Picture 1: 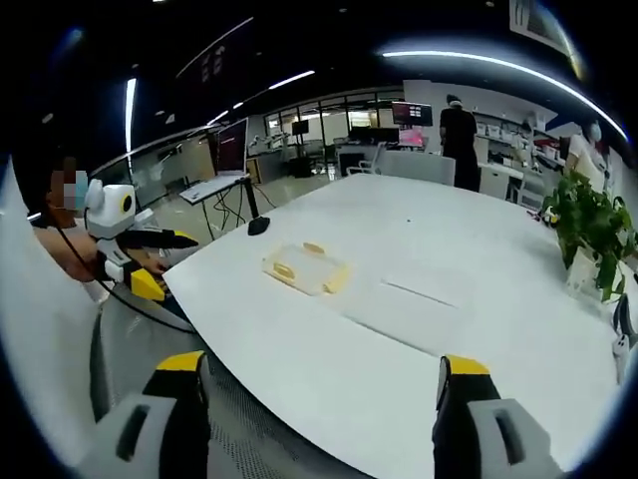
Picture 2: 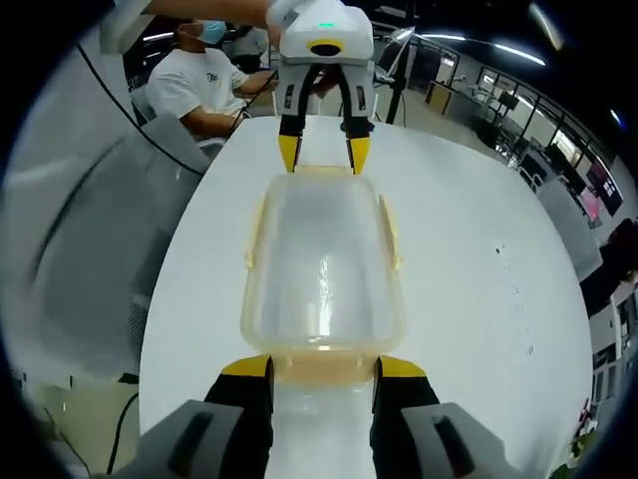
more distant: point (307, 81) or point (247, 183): Point (247, 183)
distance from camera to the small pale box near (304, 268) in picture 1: 45cm
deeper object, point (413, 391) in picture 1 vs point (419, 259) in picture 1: Point (419, 259) in picture 1
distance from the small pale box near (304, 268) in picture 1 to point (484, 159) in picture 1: 297cm
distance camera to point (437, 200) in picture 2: 36cm
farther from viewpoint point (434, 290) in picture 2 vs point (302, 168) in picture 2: Point (434, 290) in picture 2
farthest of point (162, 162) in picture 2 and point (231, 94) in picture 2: Point (231, 94) in picture 2
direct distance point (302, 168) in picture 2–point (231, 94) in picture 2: 89cm
